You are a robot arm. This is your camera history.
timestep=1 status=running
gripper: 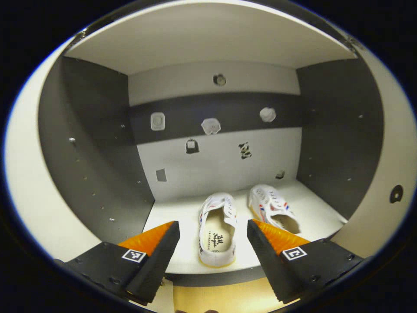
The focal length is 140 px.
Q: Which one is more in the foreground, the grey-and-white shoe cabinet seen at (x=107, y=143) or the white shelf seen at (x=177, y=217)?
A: grey-and-white shoe cabinet
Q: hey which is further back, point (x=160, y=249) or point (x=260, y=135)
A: point (x=260, y=135)
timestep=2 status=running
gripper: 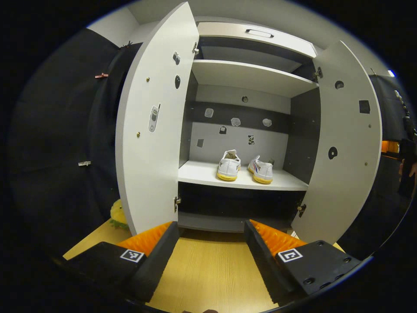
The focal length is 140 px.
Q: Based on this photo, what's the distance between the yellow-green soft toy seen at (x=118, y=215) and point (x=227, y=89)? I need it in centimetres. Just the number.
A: 82.8
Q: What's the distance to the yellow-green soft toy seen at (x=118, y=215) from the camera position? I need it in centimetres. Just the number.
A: 45.3
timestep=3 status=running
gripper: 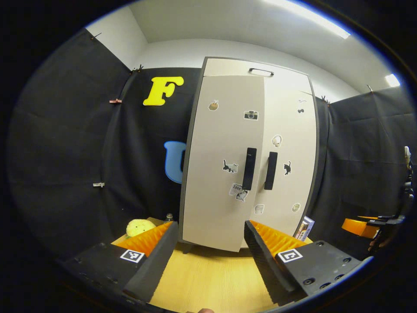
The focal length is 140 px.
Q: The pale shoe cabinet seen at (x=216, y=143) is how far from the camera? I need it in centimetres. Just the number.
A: 42.8
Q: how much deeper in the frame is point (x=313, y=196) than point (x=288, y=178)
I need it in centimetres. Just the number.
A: 28.1
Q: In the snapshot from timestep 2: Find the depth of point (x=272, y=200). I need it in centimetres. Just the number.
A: 62.6
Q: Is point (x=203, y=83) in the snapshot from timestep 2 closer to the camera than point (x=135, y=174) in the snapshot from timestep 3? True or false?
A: true
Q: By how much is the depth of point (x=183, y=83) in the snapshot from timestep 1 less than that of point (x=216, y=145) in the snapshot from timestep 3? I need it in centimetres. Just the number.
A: 14.2
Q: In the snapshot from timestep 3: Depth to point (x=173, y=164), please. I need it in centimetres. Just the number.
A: 90.0
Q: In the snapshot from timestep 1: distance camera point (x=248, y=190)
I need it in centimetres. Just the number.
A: 39.8
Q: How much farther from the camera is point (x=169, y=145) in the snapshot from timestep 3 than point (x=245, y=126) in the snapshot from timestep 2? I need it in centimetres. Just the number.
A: 28.7
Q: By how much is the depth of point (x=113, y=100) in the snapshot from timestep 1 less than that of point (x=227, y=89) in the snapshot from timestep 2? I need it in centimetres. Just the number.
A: 38.3
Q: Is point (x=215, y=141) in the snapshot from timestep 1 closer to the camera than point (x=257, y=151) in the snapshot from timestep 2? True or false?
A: true
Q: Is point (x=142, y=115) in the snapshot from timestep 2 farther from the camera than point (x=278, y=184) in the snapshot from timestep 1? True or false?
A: false
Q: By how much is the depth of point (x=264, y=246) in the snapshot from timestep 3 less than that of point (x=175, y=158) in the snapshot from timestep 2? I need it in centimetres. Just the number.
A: 30.0
